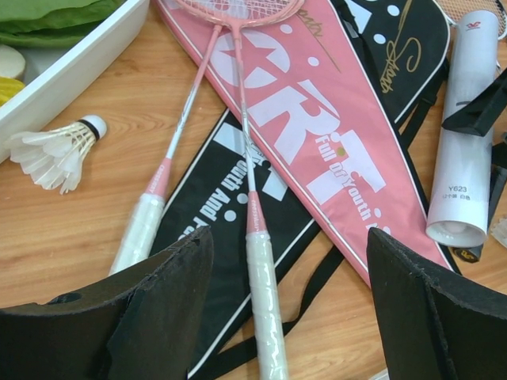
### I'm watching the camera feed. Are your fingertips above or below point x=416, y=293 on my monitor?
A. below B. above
B. above

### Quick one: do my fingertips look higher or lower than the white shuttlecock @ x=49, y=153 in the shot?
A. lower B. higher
A. lower

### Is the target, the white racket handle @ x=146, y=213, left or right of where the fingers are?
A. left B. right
A. left

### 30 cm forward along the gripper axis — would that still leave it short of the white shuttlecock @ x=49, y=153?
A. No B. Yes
A. No

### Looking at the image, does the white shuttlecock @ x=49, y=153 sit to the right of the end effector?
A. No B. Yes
A. No

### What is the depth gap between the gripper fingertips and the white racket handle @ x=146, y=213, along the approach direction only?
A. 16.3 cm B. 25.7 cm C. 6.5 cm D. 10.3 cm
D. 10.3 cm

